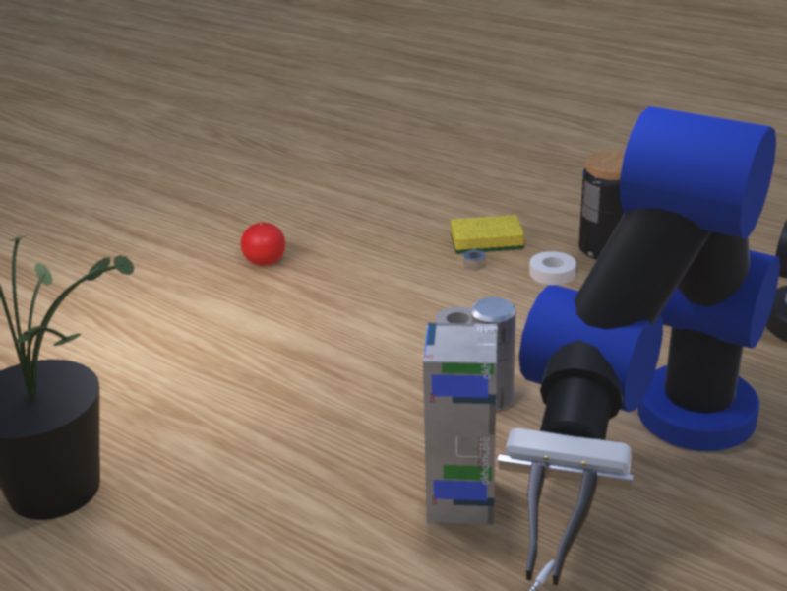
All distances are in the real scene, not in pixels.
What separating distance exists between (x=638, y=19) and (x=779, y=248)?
148.0 cm

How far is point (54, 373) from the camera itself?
115.0 centimetres

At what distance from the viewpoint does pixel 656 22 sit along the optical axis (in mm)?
2642

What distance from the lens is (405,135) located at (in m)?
2.050

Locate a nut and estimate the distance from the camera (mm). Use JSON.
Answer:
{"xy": [474, 260], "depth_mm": 1569}

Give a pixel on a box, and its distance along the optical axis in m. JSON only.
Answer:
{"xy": [459, 422], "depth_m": 1.041}

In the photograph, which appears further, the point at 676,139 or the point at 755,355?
the point at 755,355

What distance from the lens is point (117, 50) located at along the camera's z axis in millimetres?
2591

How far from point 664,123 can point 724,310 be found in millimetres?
251

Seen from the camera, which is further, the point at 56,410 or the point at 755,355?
the point at 755,355

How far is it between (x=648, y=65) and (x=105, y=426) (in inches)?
61.89

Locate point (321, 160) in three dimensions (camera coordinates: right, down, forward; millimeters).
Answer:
(-135, -252, 1959)

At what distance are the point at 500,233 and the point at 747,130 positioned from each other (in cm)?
70.4

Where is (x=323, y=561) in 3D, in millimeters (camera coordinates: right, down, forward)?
(-71, 270, 1069)

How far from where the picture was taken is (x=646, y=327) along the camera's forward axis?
1.021 m

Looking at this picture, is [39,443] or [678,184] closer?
[678,184]

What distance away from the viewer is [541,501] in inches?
44.66

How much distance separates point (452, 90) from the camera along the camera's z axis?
2.263 m

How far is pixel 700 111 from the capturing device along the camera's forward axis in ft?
6.903
